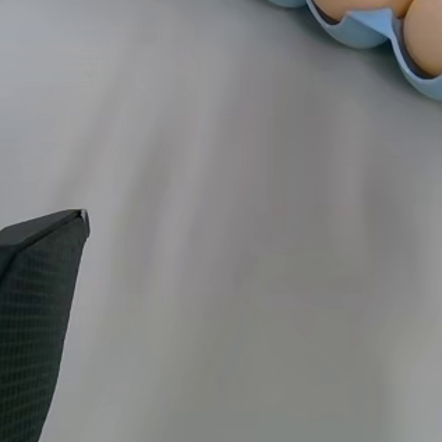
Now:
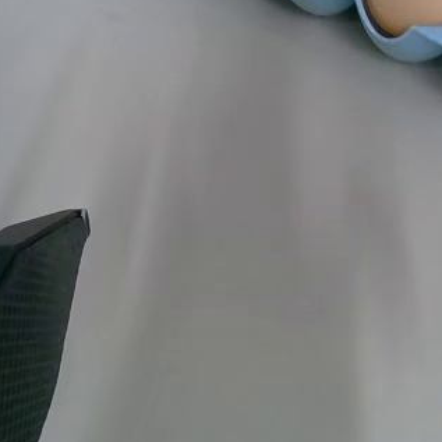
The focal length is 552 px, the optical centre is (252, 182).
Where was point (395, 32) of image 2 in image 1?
[430, 73]
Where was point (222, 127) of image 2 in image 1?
[249, 159]
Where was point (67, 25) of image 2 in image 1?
[104, 46]
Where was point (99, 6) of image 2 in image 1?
[137, 27]
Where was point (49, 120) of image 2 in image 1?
[80, 142]
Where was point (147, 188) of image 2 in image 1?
[171, 219]
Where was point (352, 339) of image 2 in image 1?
[365, 391]
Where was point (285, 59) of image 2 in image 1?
[317, 91]
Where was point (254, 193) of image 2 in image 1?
[277, 230]
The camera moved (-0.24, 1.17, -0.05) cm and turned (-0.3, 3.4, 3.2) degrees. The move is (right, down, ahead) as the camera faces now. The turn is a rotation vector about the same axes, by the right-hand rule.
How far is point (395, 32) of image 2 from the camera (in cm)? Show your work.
Match in image 1: (430, 73)
Lens distortion: small
With the camera's turn undone = (430, 73) rotated by (0.3, -3.4, -3.2) degrees = (388, 63)
Shift in y = 63 − 32 = 31 px
Pixels from centre = 63 − 182 = -119 px
Depth = (focal length × move down − pixels from centre × move ahead) / shift = (552 × 1.17 − (-119) × (-0.05)) / 31 = (645.84 − 5.95) / 31 = 639.89 / 31 = 20.6 cm
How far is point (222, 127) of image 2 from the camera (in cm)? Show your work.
Match in image 1: (249, 159)
Lens distortion: small
With the camera's turn undone = (249, 159) rotated by (0.3, -3.4, -3.2) degrees = (215, 157)
Shift in y = 157 − 127 = 30 px
Pixels from centre = 157 − 182 = -25 px
Depth = (focal length × move down − pixels from centre × move ahead) / shift = (552 × 1.17 − (-25) × (-0.05)) / 30 = (645.84 − 1.25) / 30 = 644.59 / 30 = 21.5 cm
